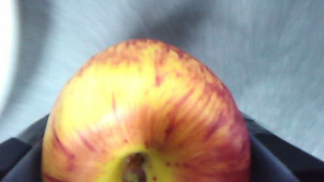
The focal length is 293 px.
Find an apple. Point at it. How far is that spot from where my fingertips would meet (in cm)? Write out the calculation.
Where the fingertips would meet: pixel (145, 110), depth ≈ 13.4 cm
Apple: pixel (147, 134), depth ≈ 7.8 cm
Ahead = object depth - fingertip depth = 7.8 - 13.4 = -5.6 cm
Right of the fingertips ≈ 0.1 cm
Down from the fingertips ≈ -0.5 cm
Straight-line distance = √(ahead² + right² + down²) = √((-5.6)² + 0.1² + (-0.5)²) = 5.6 cm
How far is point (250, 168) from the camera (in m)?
0.09
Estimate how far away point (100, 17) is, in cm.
16.9
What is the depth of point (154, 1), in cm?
16.7
